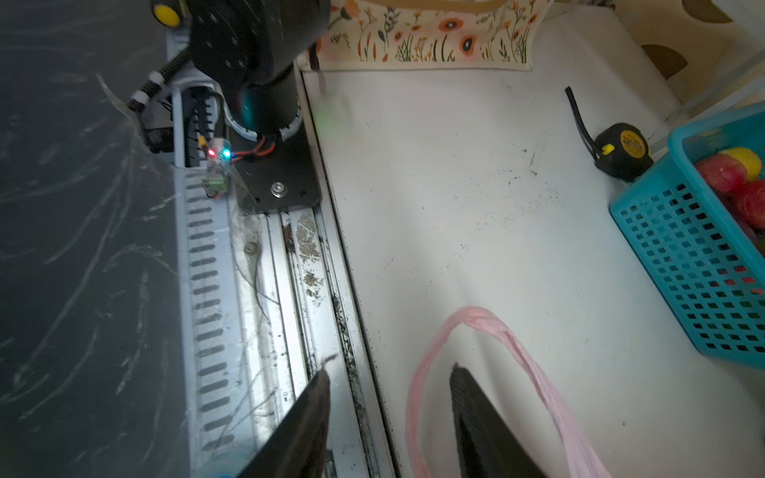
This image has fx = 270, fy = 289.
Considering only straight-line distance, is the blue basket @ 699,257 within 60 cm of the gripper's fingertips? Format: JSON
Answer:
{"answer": true}
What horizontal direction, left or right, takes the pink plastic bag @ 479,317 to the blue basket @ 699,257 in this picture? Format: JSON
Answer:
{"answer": "right"}
